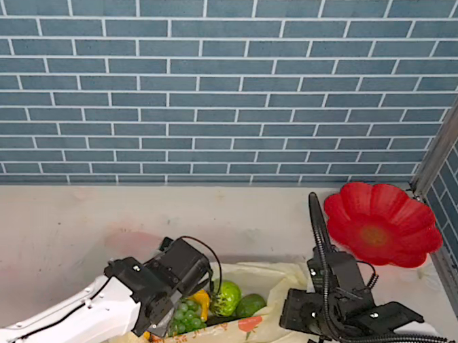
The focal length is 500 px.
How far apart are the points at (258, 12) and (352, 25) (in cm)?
18.6
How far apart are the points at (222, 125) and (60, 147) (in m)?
0.385
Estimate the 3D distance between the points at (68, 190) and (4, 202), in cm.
15.8
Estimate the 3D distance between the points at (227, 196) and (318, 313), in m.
0.532
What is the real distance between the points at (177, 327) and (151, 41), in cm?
55.4
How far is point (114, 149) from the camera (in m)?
1.195
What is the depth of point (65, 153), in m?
1.201
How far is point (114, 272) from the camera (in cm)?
61.3
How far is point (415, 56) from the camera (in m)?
1.006
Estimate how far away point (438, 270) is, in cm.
110.4
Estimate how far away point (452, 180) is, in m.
1.152
